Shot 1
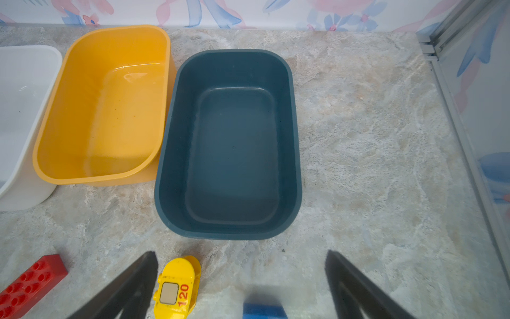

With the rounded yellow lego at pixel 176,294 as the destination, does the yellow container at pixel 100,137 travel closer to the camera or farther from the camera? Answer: closer
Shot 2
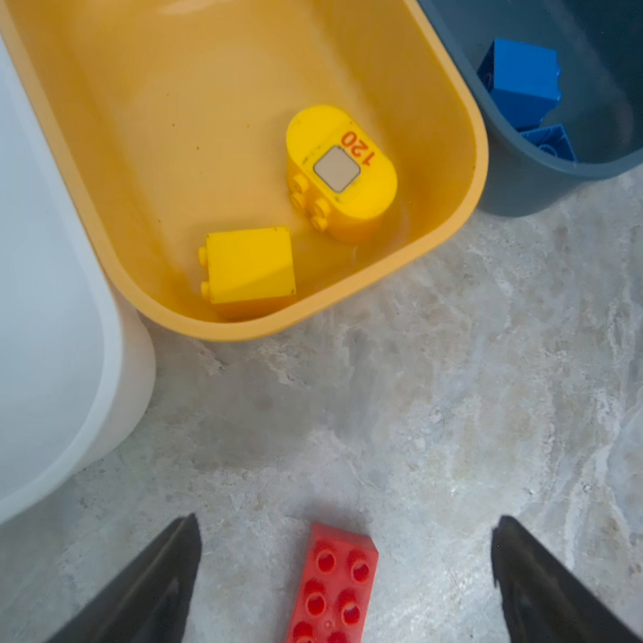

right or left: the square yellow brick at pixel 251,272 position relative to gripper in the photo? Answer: left
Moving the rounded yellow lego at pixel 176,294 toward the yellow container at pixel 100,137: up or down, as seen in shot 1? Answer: up
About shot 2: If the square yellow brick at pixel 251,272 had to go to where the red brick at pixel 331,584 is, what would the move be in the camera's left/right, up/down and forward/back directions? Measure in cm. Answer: right by 3.7 / down by 13.1 / back by 0.4
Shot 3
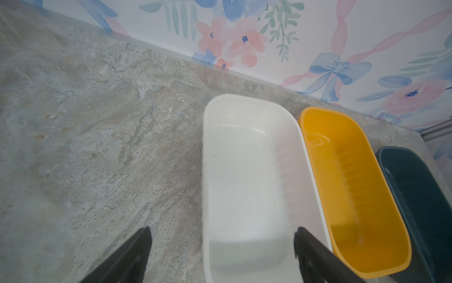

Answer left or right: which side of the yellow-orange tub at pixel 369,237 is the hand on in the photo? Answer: left
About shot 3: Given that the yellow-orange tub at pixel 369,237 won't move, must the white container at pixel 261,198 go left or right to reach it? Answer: right
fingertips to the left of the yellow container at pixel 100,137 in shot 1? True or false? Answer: false
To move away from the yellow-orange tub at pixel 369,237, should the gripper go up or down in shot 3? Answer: up
